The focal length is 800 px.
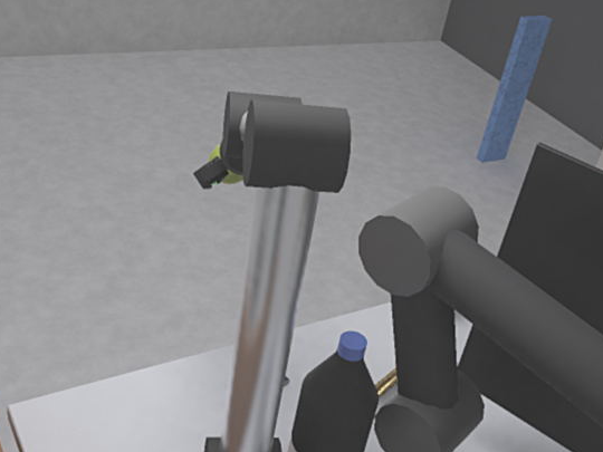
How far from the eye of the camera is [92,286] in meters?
2.632

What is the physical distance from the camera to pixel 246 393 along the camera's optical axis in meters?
0.788

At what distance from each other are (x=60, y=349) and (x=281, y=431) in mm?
1414

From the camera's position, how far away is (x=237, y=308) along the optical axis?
265.3 centimetres

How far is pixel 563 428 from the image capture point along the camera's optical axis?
1.048 metres

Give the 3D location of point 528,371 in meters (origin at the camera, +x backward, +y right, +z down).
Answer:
(-1.051, 0.299, 0.191)

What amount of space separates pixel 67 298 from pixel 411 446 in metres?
1.854

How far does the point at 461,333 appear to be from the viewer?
138.4cm

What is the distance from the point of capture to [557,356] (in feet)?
2.528

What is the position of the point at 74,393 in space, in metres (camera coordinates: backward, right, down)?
(-1.137, -0.322, 0.238)

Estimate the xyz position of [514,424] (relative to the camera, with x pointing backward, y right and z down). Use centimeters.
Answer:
(-122.1, 32.5, 30.3)

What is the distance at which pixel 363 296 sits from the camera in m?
2.814

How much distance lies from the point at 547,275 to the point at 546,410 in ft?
0.648

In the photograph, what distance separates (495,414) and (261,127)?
2.548 ft

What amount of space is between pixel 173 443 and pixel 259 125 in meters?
0.608

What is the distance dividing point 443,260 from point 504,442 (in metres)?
0.480

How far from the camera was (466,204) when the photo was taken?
0.884 metres

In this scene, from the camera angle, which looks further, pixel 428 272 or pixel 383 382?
pixel 383 382

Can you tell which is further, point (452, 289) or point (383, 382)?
point (383, 382)

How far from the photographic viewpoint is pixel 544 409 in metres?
1.056
